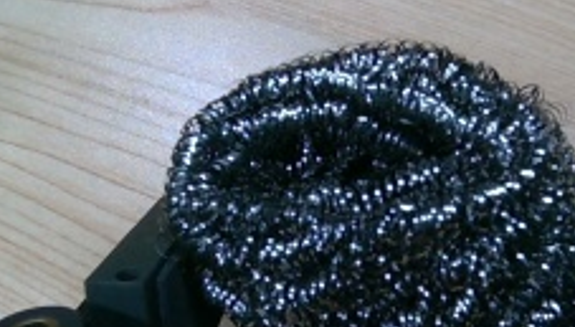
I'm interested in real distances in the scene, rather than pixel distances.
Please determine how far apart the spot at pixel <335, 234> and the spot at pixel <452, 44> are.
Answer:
Best guess: 0.084m.
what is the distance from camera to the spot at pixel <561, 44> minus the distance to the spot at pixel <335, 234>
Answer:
The spot at pixel <561, 44> is 0.064m farther back.
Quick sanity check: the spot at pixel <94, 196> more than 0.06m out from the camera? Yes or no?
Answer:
yes
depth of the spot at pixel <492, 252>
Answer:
Roughly 0.067m from the viewpoint.
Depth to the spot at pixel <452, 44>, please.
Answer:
0.133m or so.
